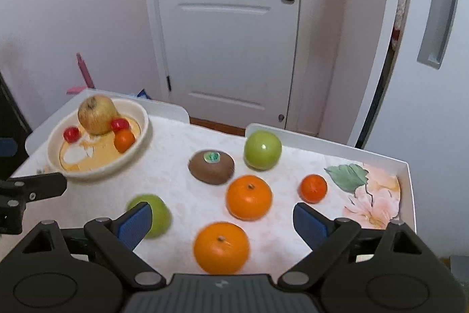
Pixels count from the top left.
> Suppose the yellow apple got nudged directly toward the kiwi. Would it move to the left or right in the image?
right
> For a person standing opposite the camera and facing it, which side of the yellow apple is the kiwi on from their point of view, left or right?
left
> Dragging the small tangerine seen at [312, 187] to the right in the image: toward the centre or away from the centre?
away from the centre
